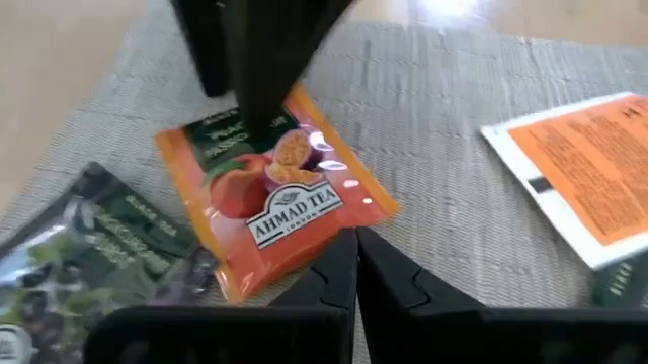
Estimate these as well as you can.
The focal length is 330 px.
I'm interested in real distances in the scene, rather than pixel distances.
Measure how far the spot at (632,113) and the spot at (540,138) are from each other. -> They're about 4.8 centimetres apart.
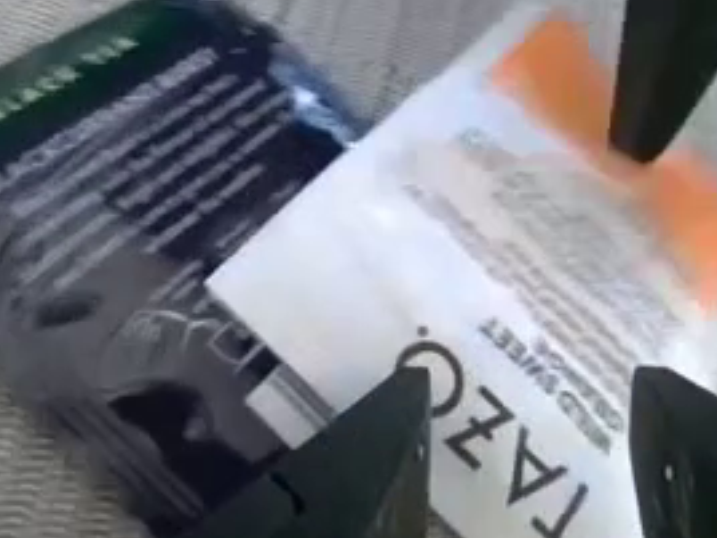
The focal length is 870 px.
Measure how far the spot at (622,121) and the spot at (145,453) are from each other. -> They're about 8.7 centimetres apart.
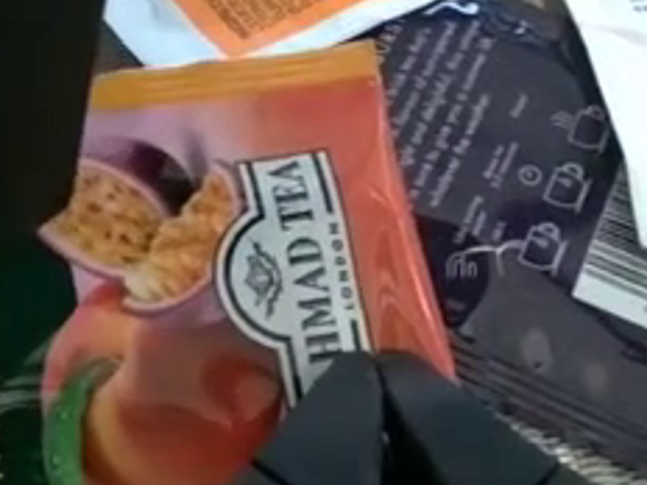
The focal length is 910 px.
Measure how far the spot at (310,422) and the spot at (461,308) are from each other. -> They're about 3.9 centimetres apart.
